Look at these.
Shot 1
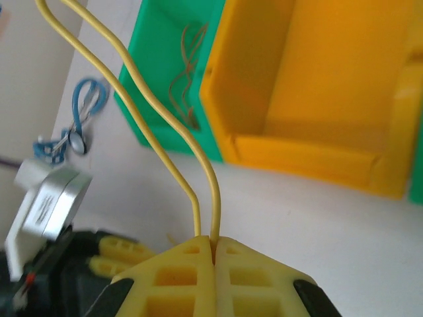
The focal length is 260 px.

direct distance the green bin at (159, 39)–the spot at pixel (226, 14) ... 4.6 inches
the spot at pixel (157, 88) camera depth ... 11.2 inches
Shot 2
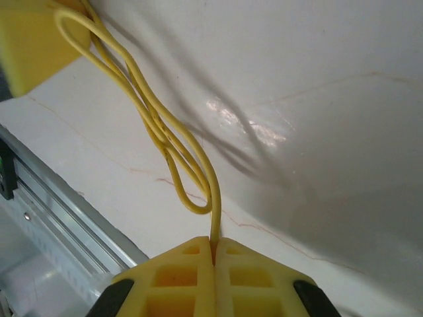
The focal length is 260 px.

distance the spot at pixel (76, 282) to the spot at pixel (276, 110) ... 11.1 inches
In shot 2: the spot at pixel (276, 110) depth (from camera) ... 3.4 inches
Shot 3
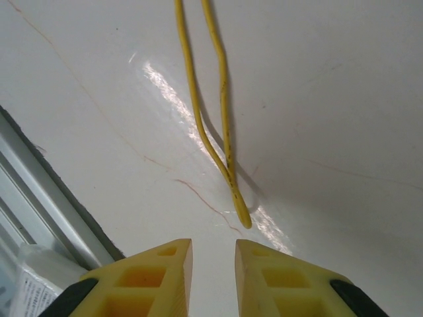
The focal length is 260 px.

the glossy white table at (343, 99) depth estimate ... 3.8 inches
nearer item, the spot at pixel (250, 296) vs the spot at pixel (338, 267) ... the spot at pixel (250, 296)
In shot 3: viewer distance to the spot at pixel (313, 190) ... 4.3 inches
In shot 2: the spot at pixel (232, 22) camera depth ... 3.3 inches
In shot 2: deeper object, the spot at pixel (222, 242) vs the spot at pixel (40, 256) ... the spot at pixel (40, 256)
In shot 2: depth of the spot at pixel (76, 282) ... 10.5 inches
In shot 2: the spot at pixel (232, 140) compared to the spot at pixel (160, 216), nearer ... the spot at pixel (232, 140)
